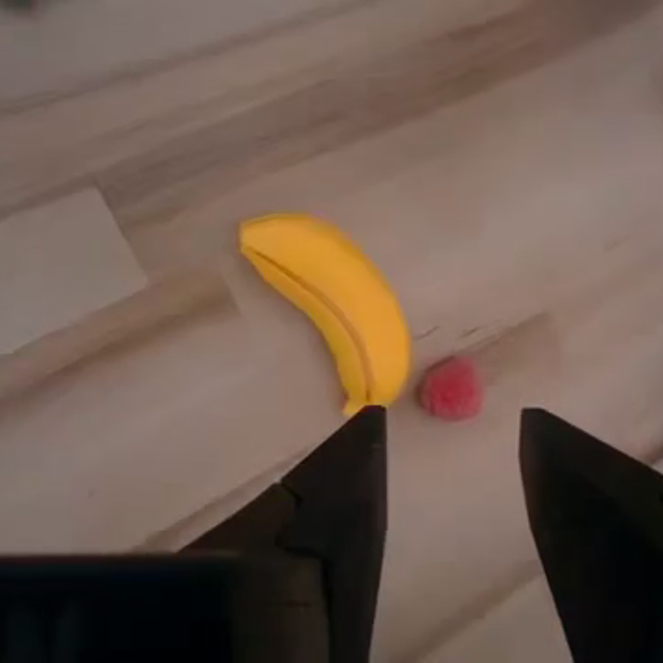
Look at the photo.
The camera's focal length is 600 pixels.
* **the banana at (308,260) offset above or below gripper aim (wrist camera):** 0.006 metres up
* **TCP to the banana along tool axis:** 0.126 metres
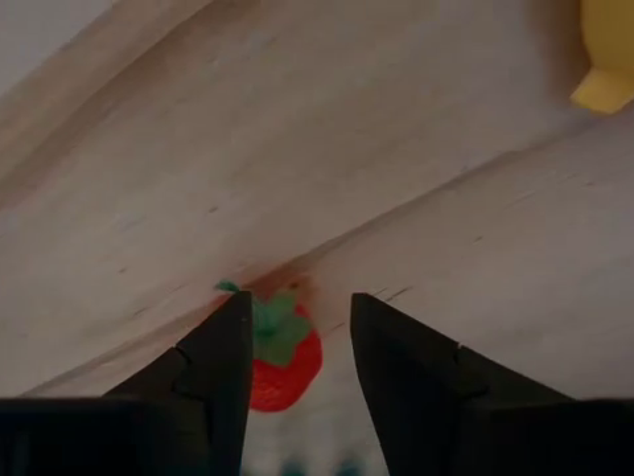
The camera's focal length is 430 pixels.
* **the strawberry at (288,344) offset above or below gripper aim (wrist camera):** 0.018 metres down
* **TCP to the strawberry at (288,344) along tool axis:** 0.016 metres
